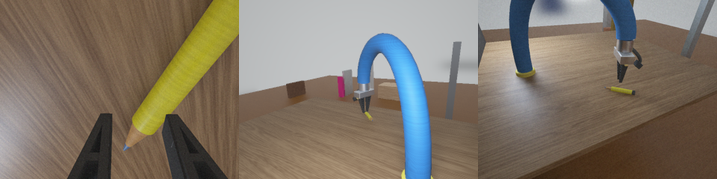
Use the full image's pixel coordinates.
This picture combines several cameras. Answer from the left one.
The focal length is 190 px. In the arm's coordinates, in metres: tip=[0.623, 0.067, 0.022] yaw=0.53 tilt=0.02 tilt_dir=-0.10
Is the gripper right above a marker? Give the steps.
Marker: pixel (187, 67)
Where the gripper would land: (131, 73)
Error right in the image ≈ 0.026 m
Error up in the image ≈ 0.015 m
Image right, in the arm's axes = (cos(yaw), sin(yaw)) = (cos(0.53), sin(0.53)) = (0.863, 0.506)
Image up, in the arm's axes = (-sin(yaw), cos(yaw)) = (-0.506, 0.863)
Move = error right × image right + error up × image up = 0.026 × (0.863, 0.506) + 0.015 × (-0.506, 0.863) = (0.015, 0.026) m
Goal = tip + move = (0.623, 0.067) + (0.015, 0.026) = (0.638, 0.093) m
Length of the move = √(0.015² + 0.026²) = 0.030 m
Lined up (within 0.02 m)? 0.030 ≥ 0.02, so no
